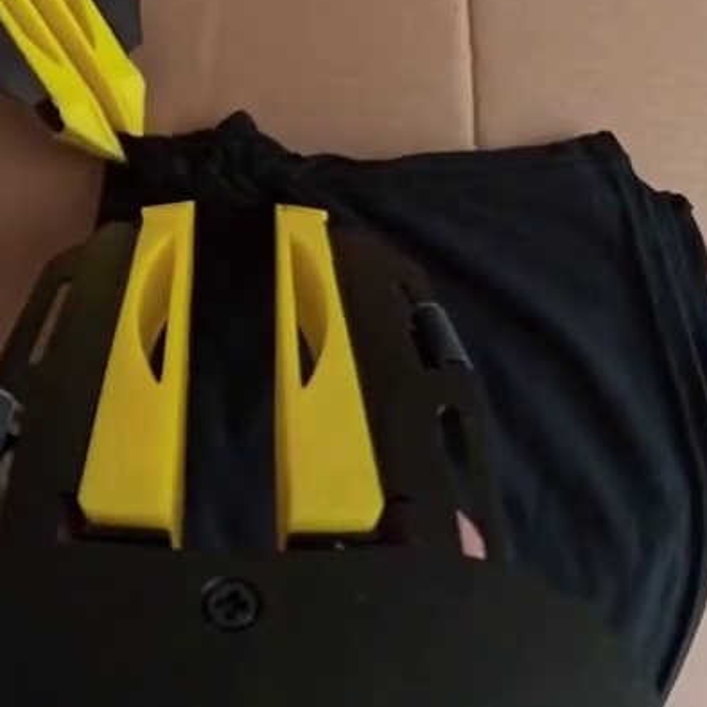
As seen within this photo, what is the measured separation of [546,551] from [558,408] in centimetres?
9.0

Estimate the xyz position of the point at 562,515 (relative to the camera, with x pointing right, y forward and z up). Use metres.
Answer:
(0.128, 0.299, -0.102)

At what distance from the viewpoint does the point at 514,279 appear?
276mm

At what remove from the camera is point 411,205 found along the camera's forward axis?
257mm

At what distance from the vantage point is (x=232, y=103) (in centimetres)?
27.5

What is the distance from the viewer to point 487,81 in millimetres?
287

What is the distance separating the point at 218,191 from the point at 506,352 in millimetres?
180

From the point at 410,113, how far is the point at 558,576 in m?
0.299

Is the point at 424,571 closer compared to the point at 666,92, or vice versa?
the point at 424,571

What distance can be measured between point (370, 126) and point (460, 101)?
0.061 metres

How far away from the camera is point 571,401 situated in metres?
0.291

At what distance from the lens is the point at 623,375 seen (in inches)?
11.55

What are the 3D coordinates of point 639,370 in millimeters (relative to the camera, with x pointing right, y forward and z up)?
(176, 295, -19)

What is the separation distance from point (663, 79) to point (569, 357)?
0.717 ft

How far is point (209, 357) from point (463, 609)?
218mm

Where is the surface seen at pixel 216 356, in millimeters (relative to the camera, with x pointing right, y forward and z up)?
(-70, 256, -3)

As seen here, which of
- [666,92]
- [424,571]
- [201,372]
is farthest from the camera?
[666,92]

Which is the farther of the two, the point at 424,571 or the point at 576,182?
the point at 576,182

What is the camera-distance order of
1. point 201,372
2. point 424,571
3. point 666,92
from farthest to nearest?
point 666,92 → point 201,372 → point 424,571

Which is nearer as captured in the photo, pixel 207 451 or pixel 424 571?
pixel 424 571

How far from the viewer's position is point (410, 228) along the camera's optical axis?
0.258m

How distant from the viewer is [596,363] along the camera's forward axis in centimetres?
29.0

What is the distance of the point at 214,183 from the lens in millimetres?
243
